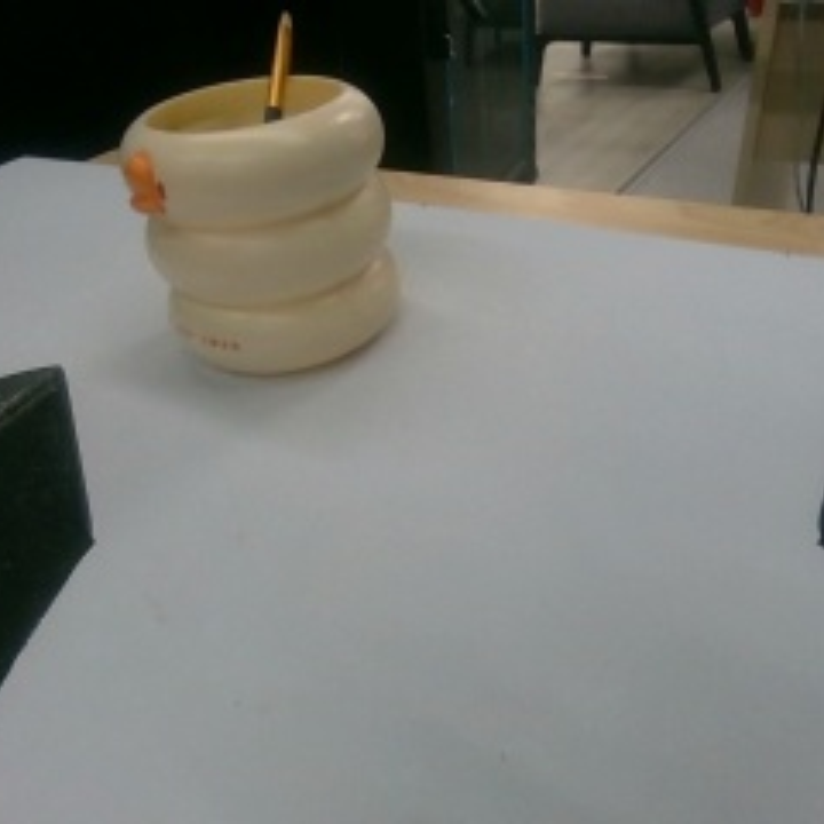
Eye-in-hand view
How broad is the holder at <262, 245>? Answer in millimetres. Approximately 95 millimetres.
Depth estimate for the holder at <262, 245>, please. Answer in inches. Approximately 10.8 inches.
